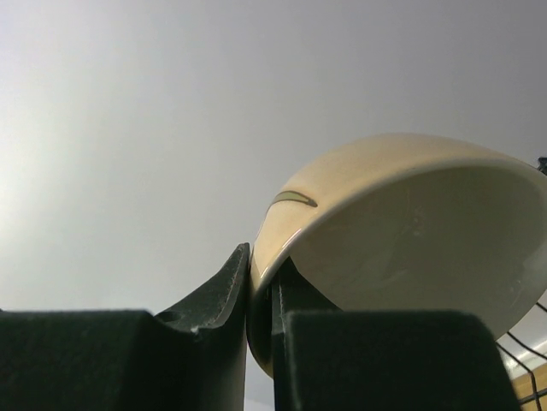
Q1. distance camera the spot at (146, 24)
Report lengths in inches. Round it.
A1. The camera is 15 inches from the spot at (146, 24).

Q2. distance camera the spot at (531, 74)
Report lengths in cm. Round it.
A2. Roughly 28 centimetres.

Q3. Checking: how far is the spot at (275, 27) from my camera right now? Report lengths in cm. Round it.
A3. It's about 33 centimetres away.

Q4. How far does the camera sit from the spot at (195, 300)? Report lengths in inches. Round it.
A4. It's 3 inches away.

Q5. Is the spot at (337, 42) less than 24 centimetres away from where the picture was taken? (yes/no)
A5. No

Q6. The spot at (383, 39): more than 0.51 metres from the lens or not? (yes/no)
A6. No

